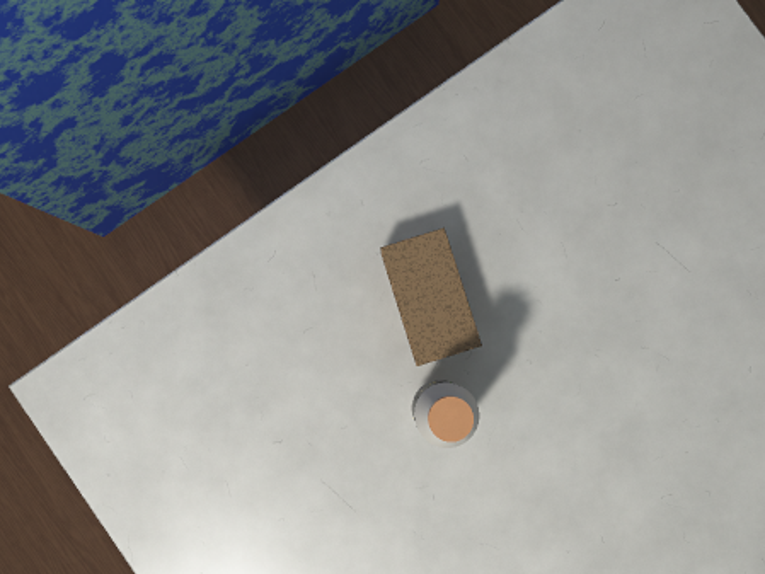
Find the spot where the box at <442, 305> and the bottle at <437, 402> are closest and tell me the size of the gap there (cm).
about 1.6 centimetres
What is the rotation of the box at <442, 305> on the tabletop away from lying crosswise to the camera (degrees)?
about 73°
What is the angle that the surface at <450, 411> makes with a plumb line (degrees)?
about 90°
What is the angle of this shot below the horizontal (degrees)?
about 85°
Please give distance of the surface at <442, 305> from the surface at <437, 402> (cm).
about 11.8 centimetres
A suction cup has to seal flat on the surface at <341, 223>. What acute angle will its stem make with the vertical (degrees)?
about 0°
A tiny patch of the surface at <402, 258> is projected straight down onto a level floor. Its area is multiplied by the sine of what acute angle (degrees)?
about 90°
